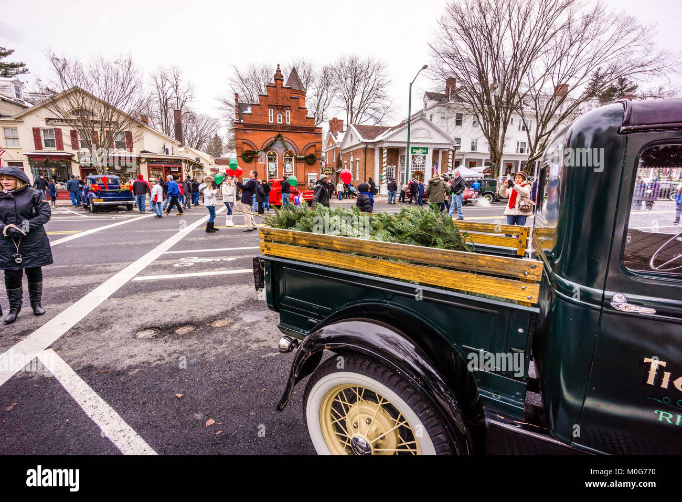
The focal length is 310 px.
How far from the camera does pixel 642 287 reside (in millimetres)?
1349

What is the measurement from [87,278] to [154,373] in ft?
13.2

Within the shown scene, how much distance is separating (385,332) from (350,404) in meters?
0.54

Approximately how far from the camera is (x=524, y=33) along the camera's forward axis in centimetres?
2075

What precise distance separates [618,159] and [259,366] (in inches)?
122

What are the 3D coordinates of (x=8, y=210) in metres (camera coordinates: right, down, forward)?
(-4.19, -0.51, 3.95)

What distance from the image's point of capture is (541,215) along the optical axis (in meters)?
2.46

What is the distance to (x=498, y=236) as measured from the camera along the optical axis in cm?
262

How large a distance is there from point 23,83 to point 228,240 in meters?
44.5

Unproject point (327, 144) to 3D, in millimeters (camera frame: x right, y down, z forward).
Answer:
(-2108, -16189, 47562)

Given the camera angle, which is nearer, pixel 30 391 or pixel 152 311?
pixel 30 391

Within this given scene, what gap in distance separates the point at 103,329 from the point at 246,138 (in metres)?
28.7

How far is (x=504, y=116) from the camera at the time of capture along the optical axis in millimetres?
23578

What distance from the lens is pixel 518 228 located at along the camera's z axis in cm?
266

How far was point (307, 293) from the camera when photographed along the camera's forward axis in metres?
2.39

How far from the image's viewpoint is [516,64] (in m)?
21.7

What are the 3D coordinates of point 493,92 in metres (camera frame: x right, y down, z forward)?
(11.57, -12.01, 23.73)

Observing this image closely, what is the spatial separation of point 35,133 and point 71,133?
3666mm

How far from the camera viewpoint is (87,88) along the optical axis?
20453mm

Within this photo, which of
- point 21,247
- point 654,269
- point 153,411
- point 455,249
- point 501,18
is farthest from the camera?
point 501,18

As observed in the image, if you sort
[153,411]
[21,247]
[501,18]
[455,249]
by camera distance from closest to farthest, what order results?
[455,249] → [153,411] → [21,247] → [501,18]

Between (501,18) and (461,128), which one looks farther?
(461,128)

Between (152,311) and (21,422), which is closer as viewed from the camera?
(21,422)
